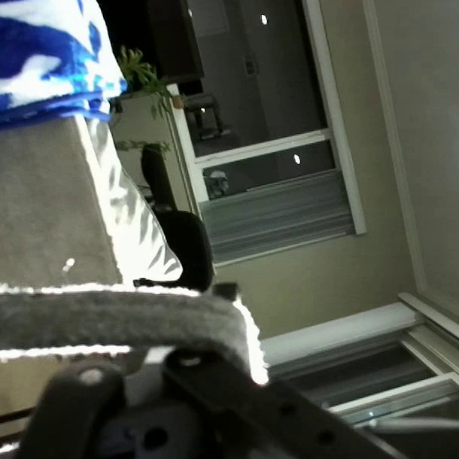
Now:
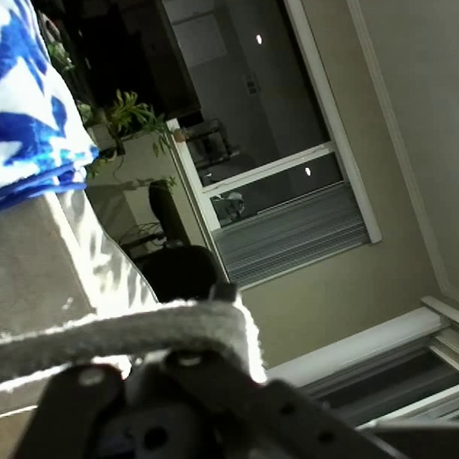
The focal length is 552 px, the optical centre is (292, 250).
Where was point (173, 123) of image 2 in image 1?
[173, 88]
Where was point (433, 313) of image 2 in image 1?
[409, 309]
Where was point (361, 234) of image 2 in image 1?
[347, 224]
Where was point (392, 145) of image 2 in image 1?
[387, 140]
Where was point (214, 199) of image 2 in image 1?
[204, 171]
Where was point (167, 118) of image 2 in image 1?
[168, 82]
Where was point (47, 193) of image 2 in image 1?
[77, 116]
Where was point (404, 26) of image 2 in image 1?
[415, 22]
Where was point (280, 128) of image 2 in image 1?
[279, 109]
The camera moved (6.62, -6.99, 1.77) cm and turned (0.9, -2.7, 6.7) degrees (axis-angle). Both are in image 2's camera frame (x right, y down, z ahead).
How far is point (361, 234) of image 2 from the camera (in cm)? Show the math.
Match in image 1: (347, 224)
Lens distortion: small
With the camera's turn undone = (347, 224) rotated by (-0.9, 2.7, -6.7) degrees = (370, 225)
Shift in x = 370 - 361 = 9 px, too small to triangulate
Depth ≈ 393.9 cm
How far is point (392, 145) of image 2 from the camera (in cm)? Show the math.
Match in image 1: (387, 140)
Lens distortion: small
With the camera's turn undone = (387, 140) rotated by (-0.9, 2.7, -6.7) degrees = (401, 136)
Shift in x = 401 - 392 = 9 px, too small to triangulate
Depth ≈ 391.7 cm
